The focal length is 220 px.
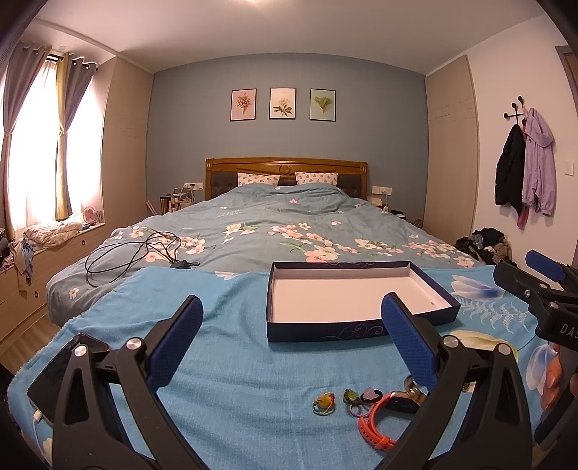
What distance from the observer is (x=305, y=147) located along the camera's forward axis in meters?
2.342

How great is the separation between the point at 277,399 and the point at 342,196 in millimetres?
1952

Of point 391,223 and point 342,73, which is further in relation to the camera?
point 342,73

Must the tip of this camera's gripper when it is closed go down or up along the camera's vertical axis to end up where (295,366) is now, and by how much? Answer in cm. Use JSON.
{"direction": "down", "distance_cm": 11.4}

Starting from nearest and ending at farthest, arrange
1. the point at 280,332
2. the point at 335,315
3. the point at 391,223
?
the point at 280,332 < the point at 335,315 < the point at 391,223

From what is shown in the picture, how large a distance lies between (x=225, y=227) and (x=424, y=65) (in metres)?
2.904

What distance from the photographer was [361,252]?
807 millimetres

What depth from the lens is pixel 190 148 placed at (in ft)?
7.697

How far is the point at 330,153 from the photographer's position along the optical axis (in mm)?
2351

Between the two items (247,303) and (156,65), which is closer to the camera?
(247,303)

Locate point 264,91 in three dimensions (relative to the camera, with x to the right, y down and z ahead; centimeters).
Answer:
(-30.5, -161.8, 217.0)

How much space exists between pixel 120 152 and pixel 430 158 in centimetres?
370.0

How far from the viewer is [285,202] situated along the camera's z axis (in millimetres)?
1830

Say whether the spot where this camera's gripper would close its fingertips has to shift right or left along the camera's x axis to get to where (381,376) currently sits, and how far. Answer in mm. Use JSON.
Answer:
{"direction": "right", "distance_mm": 100}

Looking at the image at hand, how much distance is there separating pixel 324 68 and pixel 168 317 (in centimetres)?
279.2

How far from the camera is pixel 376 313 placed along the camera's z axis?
1.032 ft

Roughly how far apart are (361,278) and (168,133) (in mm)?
2844

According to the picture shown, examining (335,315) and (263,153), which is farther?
(263,153)

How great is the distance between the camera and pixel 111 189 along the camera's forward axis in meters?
1.800

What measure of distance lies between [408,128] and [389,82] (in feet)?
2.103

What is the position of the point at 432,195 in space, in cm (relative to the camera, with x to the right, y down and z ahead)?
(171.2, -45.1, 228.0)

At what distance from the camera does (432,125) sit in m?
2.119

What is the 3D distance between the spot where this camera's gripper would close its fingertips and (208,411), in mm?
151

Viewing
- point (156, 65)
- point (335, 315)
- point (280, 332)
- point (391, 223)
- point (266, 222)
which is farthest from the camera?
point (156, 65)

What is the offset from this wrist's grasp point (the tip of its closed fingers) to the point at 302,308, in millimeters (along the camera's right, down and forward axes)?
(18, 82, 199)

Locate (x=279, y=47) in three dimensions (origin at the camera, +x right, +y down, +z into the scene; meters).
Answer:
(-0.141, -2.138, 1.910)

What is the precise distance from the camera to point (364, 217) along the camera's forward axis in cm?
146.5
